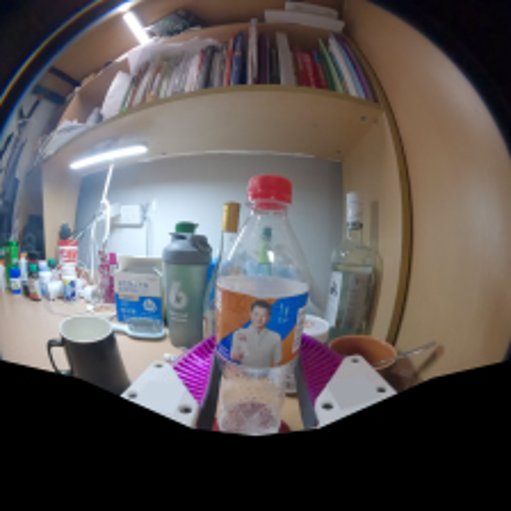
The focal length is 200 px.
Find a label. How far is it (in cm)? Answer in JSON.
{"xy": [252, 331], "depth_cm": 9.2}
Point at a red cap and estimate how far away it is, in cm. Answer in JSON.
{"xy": [277, 188], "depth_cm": 10.2}
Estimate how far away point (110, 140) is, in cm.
32.7
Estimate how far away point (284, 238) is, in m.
0.103
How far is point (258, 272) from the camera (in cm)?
9.3
